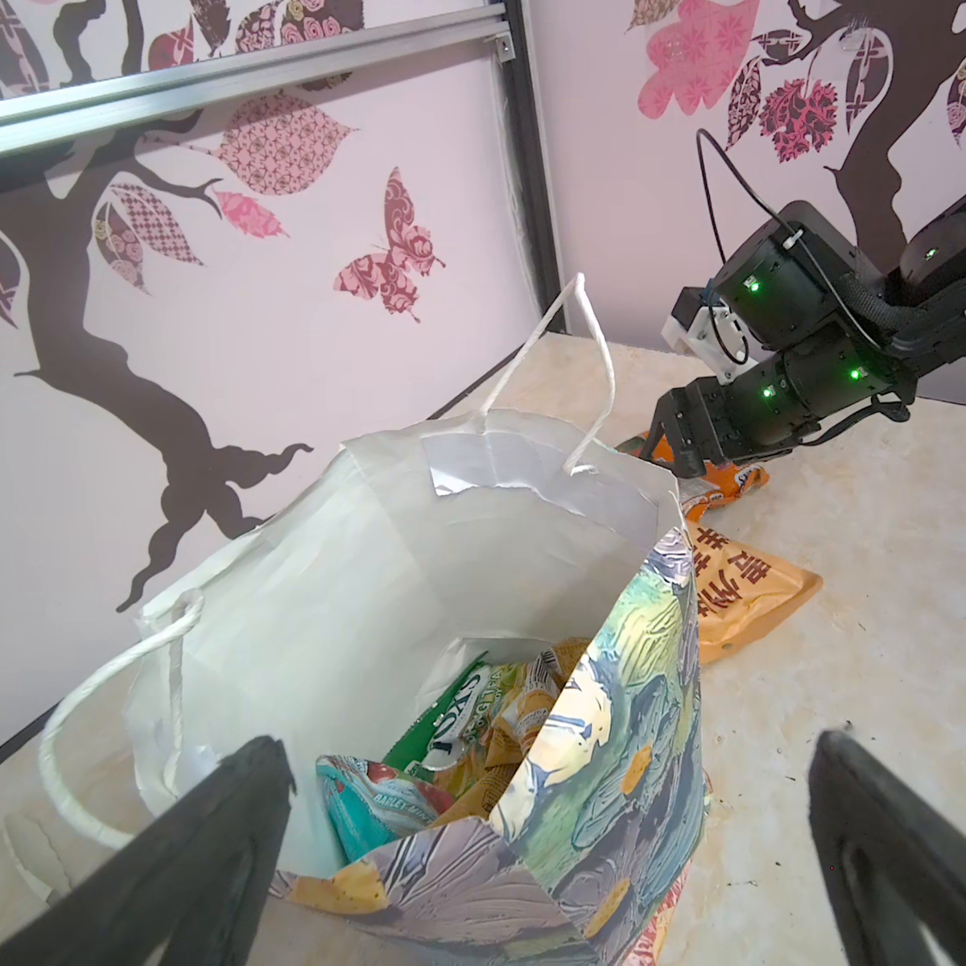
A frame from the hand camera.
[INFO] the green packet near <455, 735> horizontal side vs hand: Left.
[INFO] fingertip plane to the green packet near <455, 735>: 7.7 inches.
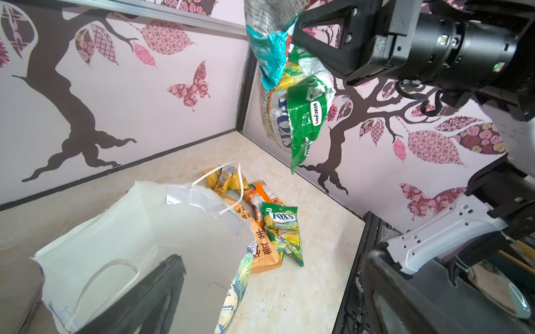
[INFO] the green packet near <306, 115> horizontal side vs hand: Right.
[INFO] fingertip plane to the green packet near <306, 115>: 4.5 inches.
